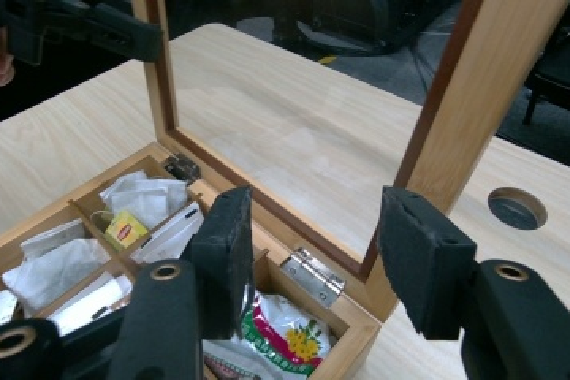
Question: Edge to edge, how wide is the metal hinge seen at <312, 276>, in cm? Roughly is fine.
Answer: 2 cm.

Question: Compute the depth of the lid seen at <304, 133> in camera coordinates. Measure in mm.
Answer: 190 mm.

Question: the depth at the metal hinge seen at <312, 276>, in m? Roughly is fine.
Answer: 0.21 m.

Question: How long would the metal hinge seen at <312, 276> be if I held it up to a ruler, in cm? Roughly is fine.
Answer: 4 cm.

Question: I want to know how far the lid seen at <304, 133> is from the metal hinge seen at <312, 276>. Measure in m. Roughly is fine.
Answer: 0.08 m.

